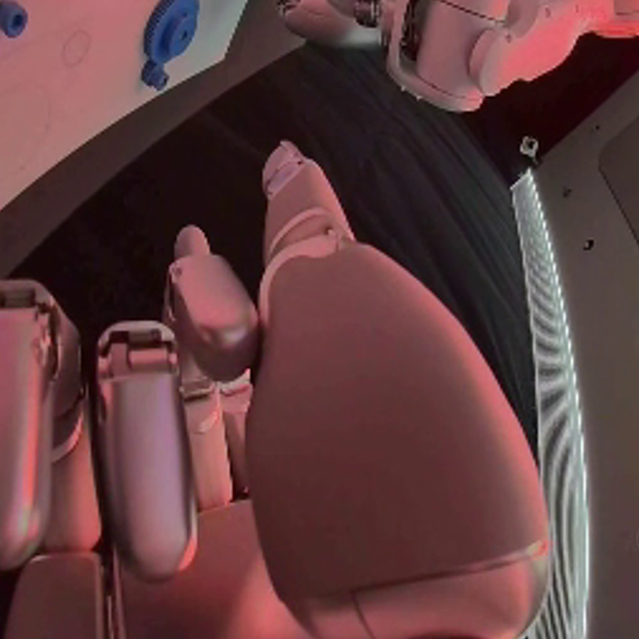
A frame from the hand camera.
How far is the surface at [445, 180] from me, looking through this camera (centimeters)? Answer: 178.1 centimeters
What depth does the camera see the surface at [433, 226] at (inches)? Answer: 58.4 inches
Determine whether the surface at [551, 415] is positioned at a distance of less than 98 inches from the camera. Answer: yep
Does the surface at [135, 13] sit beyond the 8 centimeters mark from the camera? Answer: yep
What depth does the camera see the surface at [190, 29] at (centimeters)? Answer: 24.1 centimeters
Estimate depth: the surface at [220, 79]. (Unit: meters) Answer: 0.473 meters
